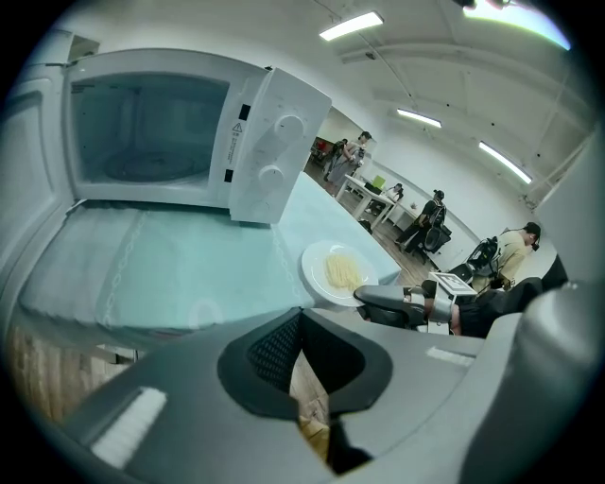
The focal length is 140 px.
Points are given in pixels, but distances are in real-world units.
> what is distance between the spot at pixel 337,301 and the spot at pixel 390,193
462.9 centimetres.
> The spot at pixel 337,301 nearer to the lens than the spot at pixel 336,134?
Yes.
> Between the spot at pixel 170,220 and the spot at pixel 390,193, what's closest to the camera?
The spot at pixel 170,220.
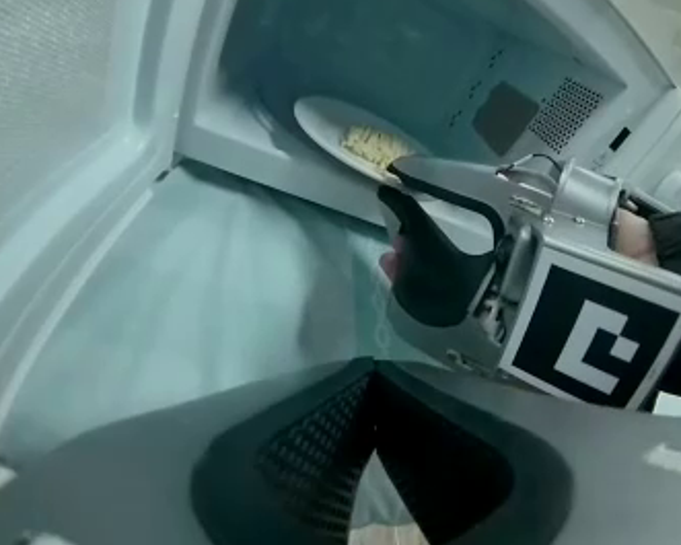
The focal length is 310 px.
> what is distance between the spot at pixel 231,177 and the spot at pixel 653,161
34.1 centimetres.
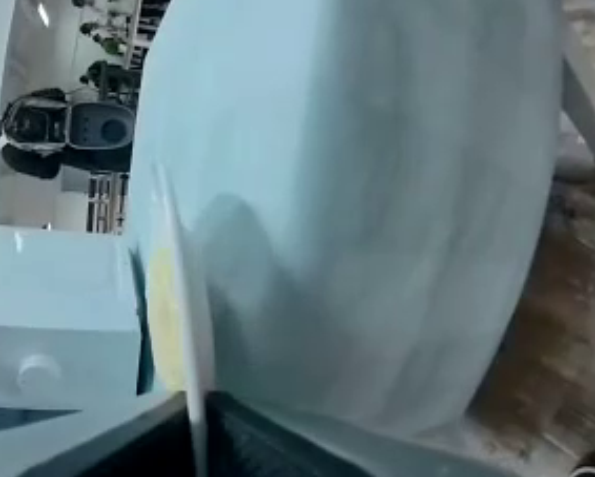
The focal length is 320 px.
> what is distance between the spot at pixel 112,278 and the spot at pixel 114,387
13.4 centimetres.
